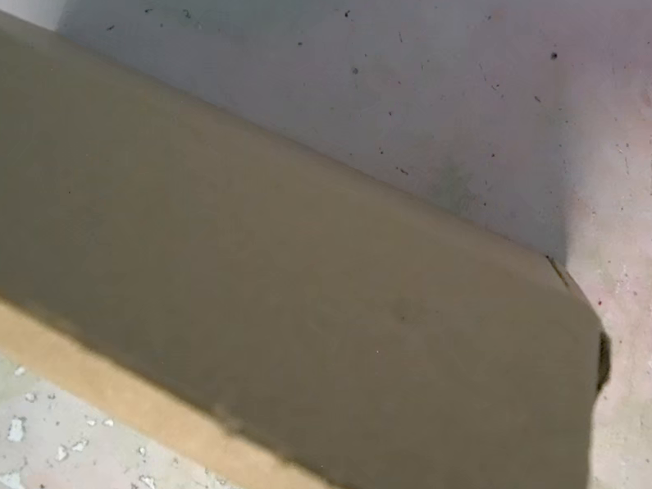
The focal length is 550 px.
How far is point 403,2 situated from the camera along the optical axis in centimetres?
26.0

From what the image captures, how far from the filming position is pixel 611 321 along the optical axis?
0.766 feet

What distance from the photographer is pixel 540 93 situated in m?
0.239

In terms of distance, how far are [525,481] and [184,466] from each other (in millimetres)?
264

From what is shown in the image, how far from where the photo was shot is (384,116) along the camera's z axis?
267 mm

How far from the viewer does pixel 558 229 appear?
0.240 metres

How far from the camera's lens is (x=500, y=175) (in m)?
0.248

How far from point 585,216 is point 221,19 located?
0.204 m

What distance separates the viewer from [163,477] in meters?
0.320

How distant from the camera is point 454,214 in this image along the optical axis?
0.256m

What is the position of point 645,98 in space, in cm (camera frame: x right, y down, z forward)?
(14.4, -6.1, 22.1)

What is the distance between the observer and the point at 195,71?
302 millimetres

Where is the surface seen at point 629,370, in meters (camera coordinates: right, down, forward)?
(0.136, 0.054, 0.232)

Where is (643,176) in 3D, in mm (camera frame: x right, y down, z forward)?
(143, -27, 224)
